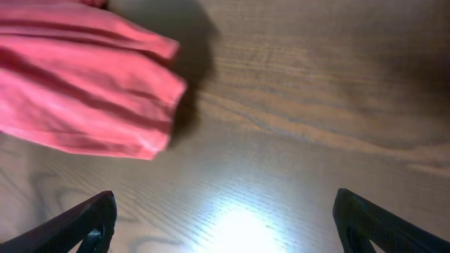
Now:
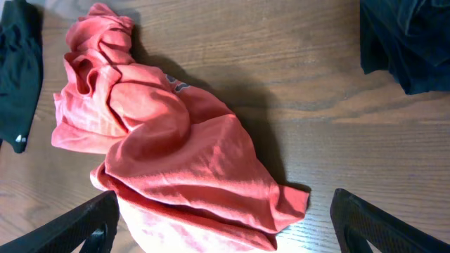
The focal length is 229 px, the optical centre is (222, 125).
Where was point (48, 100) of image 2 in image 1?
hidden
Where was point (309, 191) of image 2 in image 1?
hidden
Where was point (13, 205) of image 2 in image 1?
[18, 165]
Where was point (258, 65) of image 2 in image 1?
[332, 84]
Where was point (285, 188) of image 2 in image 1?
hidden
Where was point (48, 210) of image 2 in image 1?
[56, 180]
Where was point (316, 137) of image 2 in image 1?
[385, 177]
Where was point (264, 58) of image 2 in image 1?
[340, 78]
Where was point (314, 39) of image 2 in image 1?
[406, 71]
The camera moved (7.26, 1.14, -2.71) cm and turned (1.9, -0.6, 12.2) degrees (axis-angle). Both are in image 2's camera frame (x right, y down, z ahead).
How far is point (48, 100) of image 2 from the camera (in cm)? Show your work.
In image 1: hidden, so can't triangulate
Depth by eye ≈ 49.9 cm
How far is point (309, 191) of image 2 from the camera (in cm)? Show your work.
In image 1: hidden, so can't triangulate
Depth by eye ≈ 25.6 cm
